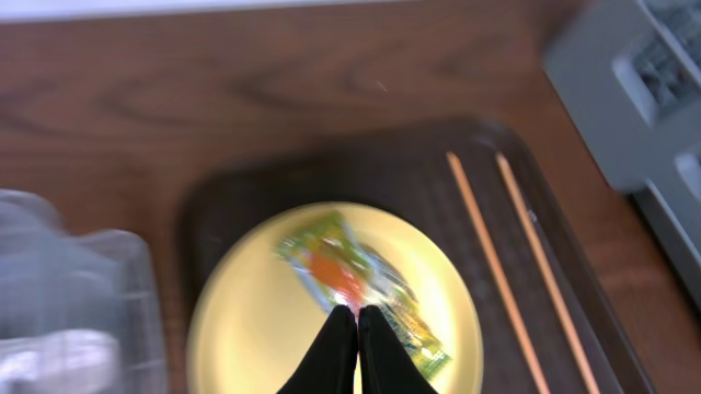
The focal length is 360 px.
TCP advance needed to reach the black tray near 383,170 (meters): 0.21
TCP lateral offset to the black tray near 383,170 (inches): 1 to the right
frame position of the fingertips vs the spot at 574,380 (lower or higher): higher
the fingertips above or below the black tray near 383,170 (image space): below
